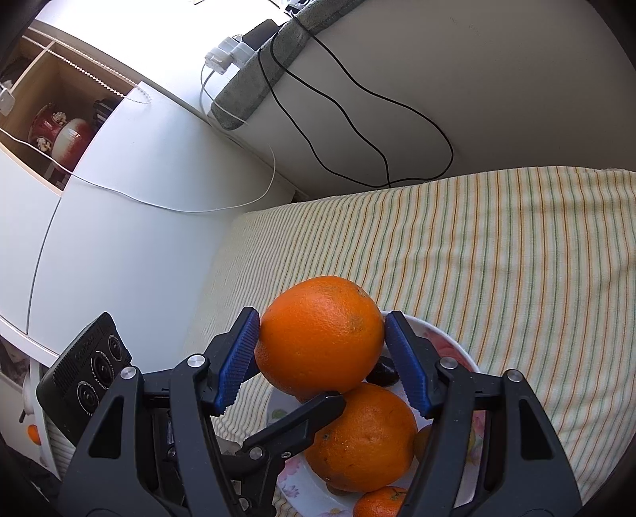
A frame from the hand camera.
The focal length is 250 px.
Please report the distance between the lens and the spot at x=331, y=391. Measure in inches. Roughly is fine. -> Roughly 4 inches from the viewpoint.
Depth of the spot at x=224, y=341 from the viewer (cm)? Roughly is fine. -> The camera is 9 centimetres from the spot at x=224, y=341.
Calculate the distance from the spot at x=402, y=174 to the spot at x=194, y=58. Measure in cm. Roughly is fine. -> It's about 57 centimetres.
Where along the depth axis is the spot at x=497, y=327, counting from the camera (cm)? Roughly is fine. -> The camera is 12 centimetres from the spot at x=497, y=327.
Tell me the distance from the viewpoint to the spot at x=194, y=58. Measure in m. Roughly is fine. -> 0.40 metres.
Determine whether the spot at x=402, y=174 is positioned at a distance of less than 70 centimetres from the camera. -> yes
